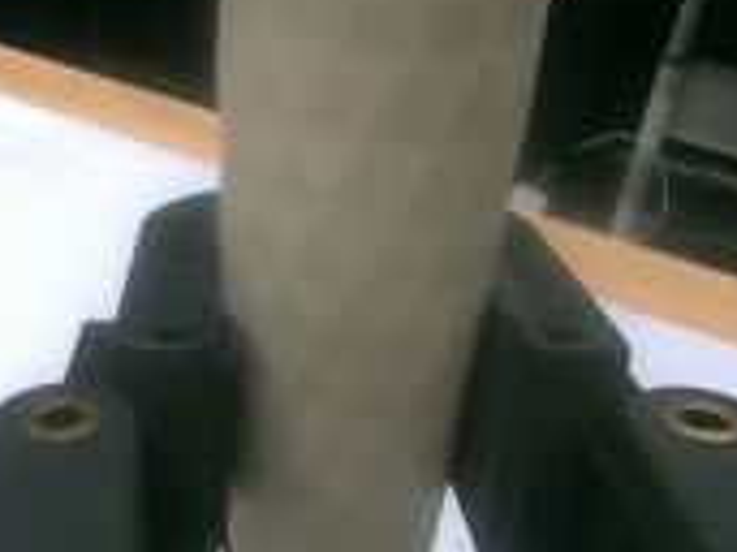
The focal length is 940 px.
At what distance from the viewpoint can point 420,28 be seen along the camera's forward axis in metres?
0.06

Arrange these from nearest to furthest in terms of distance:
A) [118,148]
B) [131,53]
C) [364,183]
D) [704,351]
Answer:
[364,183] < [704,351] < [118,148] < [131,53]

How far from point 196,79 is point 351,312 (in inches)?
66.60

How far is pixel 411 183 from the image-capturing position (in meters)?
0.07

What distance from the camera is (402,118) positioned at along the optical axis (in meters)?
0.07

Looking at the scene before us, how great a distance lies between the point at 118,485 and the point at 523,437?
34mm

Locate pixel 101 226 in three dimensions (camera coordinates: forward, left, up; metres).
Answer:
(0.480, 0.141, 0.026)

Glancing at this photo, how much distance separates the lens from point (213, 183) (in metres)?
0.53

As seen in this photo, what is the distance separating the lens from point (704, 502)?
6.6 centimetres

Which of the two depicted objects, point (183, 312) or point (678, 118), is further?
point (678, 118)

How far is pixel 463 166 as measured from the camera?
2.79 inches

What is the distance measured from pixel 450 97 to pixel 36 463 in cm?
3.9

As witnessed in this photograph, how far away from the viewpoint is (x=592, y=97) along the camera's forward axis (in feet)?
5.87

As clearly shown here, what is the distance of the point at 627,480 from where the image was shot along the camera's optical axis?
7.4 centimetres

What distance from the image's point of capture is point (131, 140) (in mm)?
563

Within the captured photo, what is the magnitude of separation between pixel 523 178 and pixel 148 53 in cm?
78.2

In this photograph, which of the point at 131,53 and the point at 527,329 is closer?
the point at 527,329

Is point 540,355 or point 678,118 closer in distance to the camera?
point 540,355

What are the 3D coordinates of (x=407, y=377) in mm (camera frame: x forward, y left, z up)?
(81, -3, -9)

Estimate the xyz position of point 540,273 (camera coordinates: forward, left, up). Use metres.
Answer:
(0.090, -0.016, 0.000)

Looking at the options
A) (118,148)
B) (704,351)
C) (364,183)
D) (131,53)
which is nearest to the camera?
(364,183)

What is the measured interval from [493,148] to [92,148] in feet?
1.69

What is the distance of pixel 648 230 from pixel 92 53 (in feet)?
3.40
